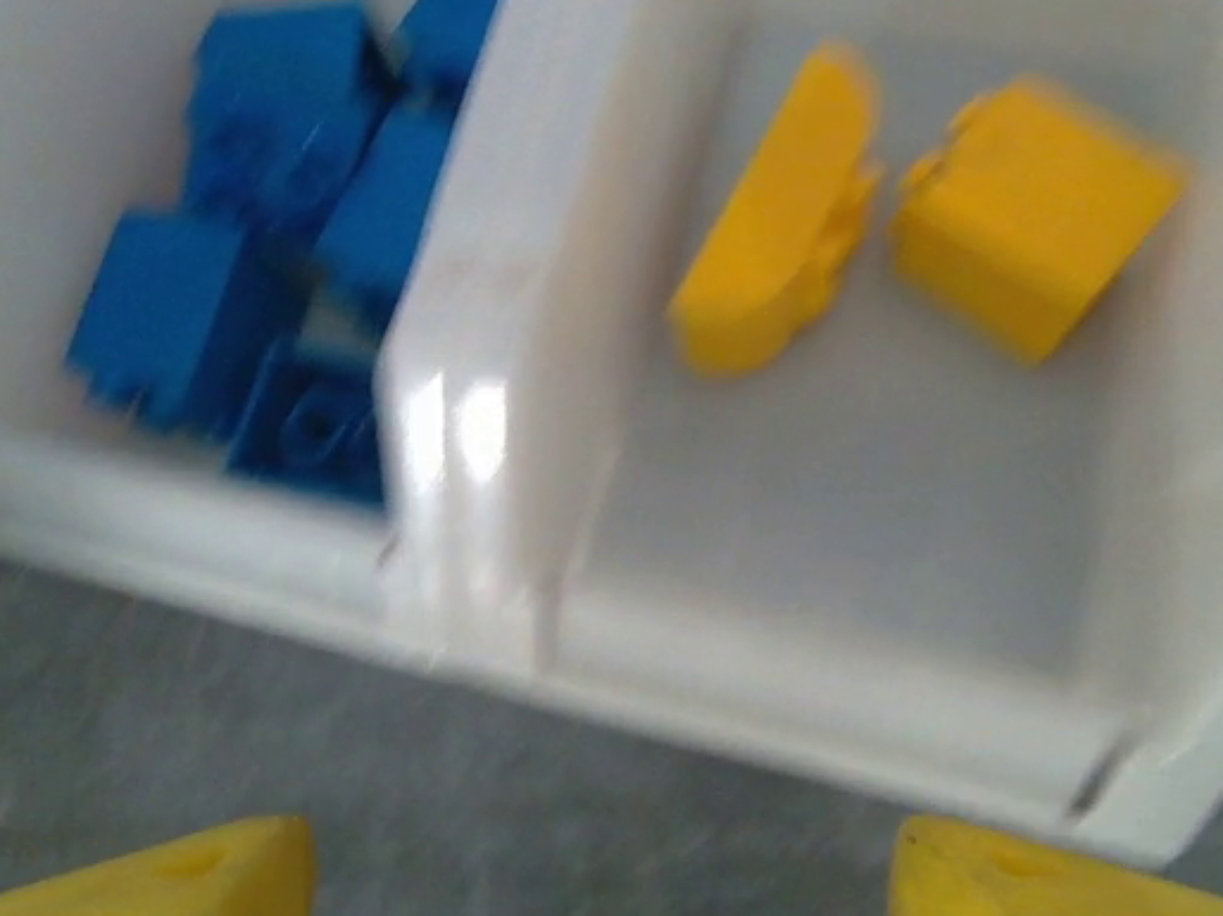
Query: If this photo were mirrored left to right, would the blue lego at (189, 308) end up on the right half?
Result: Yes.
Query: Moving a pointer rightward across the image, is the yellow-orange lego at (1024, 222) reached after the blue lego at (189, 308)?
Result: Yes.
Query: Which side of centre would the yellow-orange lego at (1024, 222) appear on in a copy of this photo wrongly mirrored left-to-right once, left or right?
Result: Left.
